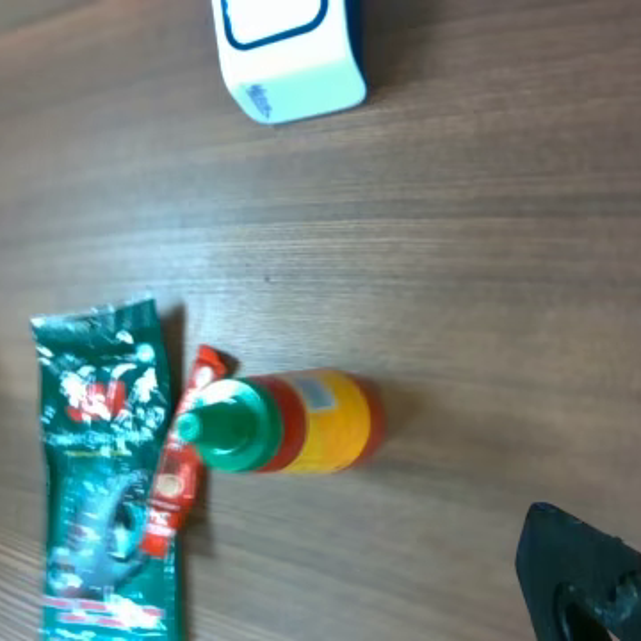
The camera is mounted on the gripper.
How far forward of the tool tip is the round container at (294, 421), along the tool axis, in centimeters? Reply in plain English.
In the gripper's forward direction, the gap from the tips to the round container at (294, 421) measures 15.8 centimeters.
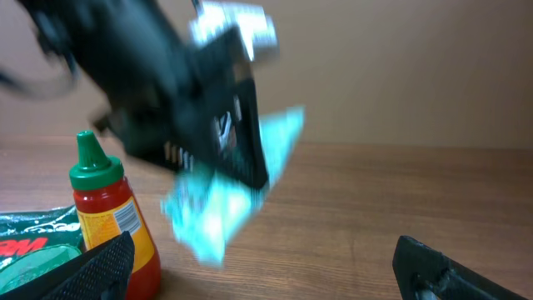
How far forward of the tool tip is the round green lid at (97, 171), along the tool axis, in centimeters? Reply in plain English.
In the gripper's forward direction, the gap from the tips to the round green lid at (97, 171) measures 12.0 centimeters.
